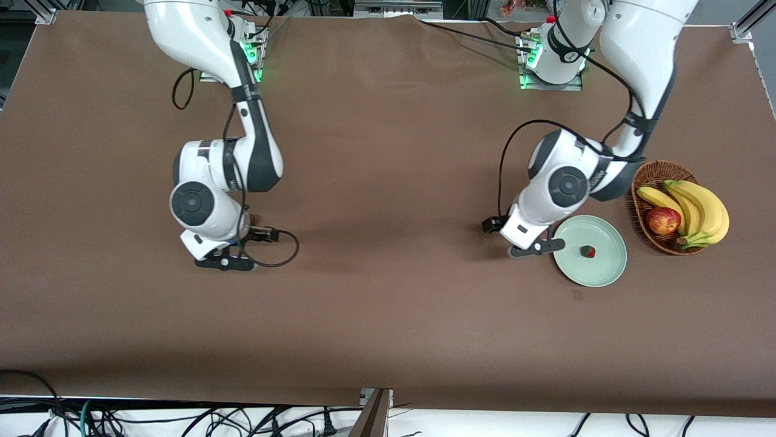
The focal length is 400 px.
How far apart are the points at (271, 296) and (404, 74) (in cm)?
78.2
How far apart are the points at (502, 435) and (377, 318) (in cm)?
40.3
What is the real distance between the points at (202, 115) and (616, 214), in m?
1.256
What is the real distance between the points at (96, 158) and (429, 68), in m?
1.041
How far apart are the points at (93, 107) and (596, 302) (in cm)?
157.7
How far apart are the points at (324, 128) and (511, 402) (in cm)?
90.2
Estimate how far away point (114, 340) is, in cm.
100.4
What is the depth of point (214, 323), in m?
1.018
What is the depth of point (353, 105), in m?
1.221
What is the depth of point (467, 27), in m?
1.321
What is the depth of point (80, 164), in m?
1.166
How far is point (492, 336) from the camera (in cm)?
101.0
